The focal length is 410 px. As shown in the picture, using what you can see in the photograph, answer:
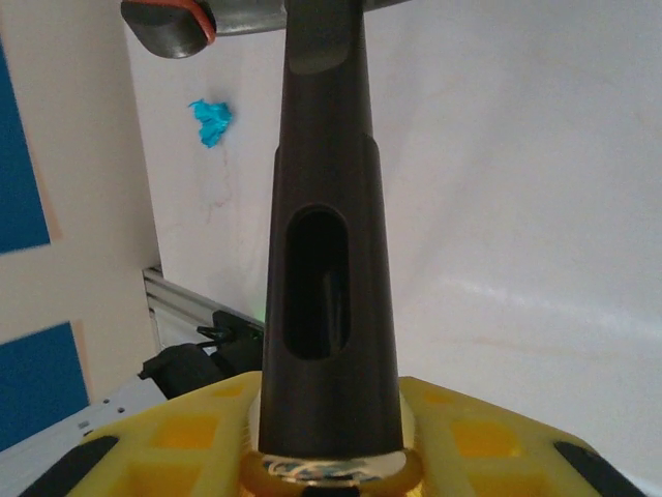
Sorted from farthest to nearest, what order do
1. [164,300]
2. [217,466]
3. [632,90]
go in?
[164,300] > [632,90] > [217,466]

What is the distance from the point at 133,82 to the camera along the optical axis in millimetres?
567

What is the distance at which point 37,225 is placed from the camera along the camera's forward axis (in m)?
0.560

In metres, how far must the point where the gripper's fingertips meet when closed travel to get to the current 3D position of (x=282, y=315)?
0.031

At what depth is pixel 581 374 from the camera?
0.277 meters

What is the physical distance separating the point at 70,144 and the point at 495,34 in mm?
570

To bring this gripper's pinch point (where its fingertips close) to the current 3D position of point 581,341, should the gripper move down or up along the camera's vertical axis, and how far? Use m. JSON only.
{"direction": "down", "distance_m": 0.029}

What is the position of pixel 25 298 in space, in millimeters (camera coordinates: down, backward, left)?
(70, -565, 427)

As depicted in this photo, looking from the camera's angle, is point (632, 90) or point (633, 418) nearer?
point (632, 90)

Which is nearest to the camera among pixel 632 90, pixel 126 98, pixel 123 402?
pixel 632 90

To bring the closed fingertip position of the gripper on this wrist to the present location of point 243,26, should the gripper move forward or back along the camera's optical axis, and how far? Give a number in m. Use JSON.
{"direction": "forward", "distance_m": 0.028}

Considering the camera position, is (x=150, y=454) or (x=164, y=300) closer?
(x=150, y=454)

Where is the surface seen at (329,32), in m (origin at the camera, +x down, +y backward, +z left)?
(-0.051, -0.095, 0.000)

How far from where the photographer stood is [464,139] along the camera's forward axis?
29.0cm

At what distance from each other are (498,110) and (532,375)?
19.3 cm

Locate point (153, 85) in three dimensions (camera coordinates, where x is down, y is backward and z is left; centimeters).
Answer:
(-21.8, -53.9, 23.4)

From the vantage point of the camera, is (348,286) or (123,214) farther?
(123,214)

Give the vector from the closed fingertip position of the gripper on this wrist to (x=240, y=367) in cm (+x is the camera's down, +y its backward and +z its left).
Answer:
(9.8, -35.7, 10.0)

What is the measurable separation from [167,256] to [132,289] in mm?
114

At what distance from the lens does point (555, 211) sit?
263mm

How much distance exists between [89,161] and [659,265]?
670 mm

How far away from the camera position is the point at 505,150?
274 mm

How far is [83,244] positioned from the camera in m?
0.612

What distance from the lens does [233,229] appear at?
49.9 centimetres

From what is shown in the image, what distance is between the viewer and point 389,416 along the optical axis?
6.6 cm

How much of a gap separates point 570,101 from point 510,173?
5.4cm

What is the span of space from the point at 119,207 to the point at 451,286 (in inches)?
21.44
